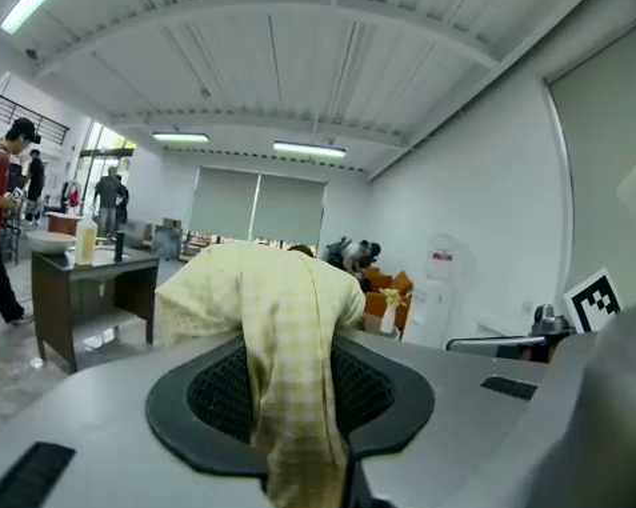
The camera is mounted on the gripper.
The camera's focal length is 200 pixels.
In camera coordinates, the dark tabletop at column 99, row 262 has a depth of 0.72 m.
The range from the camera to the surface at column 410, row 142 is 2.65 m.
Comparing the surface at column 224, row 114 and the surface at column 326, row 92, the smaller distance from the camera belongs to the surface at column 326, row 92.
The image puts the surface at column 143, row 175 at a depth of 3.63 m.
